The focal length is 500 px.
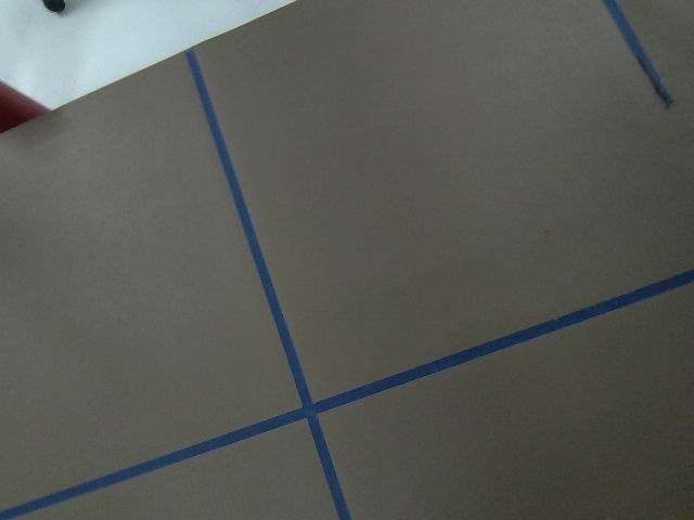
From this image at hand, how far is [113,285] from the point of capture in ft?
1.685

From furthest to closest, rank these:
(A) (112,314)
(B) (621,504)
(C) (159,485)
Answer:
(A) (112,314), (C) (159,485), (B) (621,504)

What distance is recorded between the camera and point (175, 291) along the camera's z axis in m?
0.501

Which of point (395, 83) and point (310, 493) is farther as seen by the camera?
point (395, 83)

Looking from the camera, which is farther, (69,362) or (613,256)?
(69,362)

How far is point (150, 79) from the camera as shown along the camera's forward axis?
0.541m

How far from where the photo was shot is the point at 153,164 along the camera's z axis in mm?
526

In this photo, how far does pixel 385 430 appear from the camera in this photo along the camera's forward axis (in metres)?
0.449

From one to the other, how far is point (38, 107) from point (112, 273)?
24.3cm

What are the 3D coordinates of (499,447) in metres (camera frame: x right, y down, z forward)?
(0.130, 0.158, 0.432)

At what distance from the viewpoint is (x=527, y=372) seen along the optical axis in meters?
0.436

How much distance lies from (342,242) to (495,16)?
10.39 inches

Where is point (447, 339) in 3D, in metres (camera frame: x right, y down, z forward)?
(0.089, 0.069, 0.451)

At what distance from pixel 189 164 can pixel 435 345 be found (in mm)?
306

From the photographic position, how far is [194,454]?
1.556ft

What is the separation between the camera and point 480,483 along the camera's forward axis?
0.430 metres

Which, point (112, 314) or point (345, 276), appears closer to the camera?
point (345, 276)

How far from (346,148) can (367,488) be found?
315 millimetres

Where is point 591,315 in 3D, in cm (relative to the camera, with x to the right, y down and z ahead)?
(21.0, 4.5, 43.4)

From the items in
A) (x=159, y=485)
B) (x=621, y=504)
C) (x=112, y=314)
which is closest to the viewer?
(x=621, y=504)

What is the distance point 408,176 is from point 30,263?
0.406 meters

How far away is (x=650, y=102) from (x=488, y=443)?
336 mm

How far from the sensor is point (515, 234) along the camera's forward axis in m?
0.454
